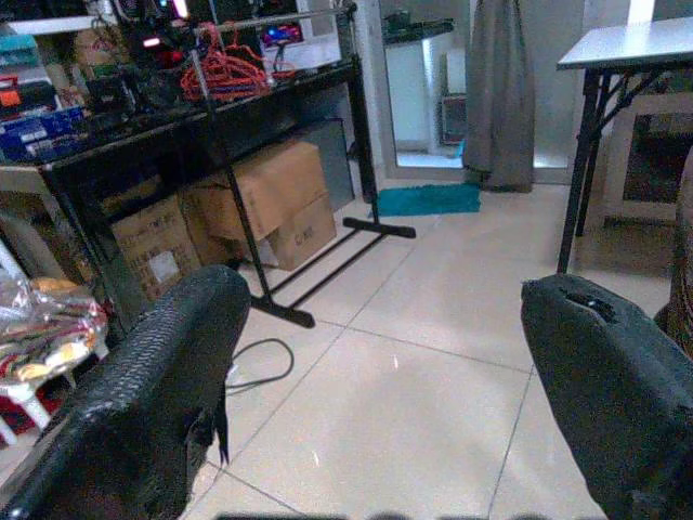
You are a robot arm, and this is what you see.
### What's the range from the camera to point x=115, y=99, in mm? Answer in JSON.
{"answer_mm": 1325}

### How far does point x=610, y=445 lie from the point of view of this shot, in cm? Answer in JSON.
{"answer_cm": 7.2}

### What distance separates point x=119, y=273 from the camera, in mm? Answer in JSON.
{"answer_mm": 1125}

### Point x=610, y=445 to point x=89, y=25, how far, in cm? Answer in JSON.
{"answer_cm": 178.5}

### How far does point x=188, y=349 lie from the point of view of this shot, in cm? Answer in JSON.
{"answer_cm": 7.0}

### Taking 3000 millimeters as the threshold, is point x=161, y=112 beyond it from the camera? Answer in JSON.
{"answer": false}

